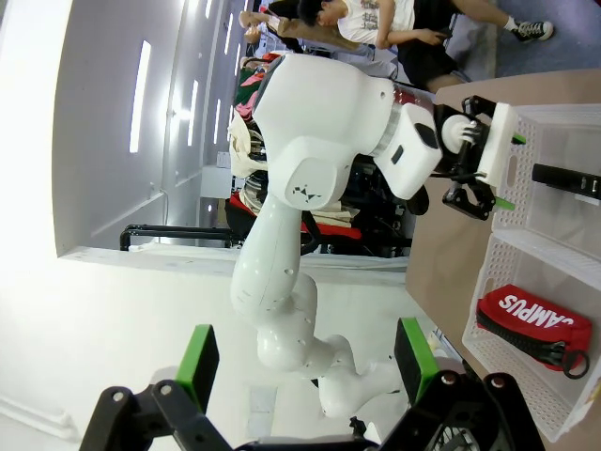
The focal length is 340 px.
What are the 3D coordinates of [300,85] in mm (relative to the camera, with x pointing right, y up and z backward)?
(-1, 137, -303)

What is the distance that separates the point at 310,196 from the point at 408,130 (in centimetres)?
12.8

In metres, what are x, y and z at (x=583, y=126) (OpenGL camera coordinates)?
(0.420, 0.156, -0.366)

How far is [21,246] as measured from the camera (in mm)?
1522

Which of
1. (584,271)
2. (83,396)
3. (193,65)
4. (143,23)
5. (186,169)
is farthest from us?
(186,169)

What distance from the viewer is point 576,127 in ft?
1.251

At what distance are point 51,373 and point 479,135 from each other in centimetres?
252.4

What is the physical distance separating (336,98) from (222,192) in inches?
200.31

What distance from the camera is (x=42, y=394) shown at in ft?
5.537

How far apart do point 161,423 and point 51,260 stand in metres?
2.058

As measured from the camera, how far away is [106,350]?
5.634 feet

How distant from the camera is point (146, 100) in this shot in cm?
275.4

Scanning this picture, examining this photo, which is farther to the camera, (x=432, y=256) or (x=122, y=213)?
(x=122, y=213)

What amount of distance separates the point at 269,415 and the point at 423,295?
4.729 ft

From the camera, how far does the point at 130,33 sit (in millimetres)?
2170

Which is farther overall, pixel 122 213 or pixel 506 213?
pixel 122 213

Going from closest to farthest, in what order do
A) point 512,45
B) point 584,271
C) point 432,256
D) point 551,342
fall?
point 584,271, point 551,342, point 432,256, point 512,45

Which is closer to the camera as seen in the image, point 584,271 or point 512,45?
point 584,271

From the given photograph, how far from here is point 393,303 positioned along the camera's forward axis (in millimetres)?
2038

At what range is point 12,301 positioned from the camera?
5.089ft

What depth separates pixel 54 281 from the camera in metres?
1.609

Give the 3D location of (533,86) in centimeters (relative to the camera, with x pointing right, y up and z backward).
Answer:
(41.6, 25.8, -47.3)

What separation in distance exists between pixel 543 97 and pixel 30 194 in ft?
7.268
